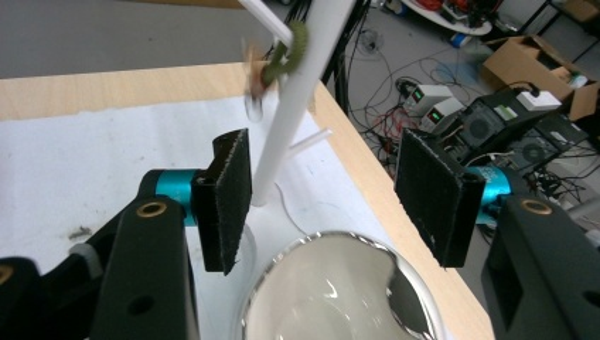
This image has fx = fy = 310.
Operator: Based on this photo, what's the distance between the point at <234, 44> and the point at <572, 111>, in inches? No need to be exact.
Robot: approximately 83 inches
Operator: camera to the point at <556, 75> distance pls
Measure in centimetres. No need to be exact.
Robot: approximately 188 centimetres
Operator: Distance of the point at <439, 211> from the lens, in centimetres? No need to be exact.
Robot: approximately 8 centimetres
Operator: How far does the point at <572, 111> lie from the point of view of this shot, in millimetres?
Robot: approximately 1929 millimetres
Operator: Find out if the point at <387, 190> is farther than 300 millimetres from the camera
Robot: yes
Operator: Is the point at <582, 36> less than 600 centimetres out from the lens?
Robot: yes
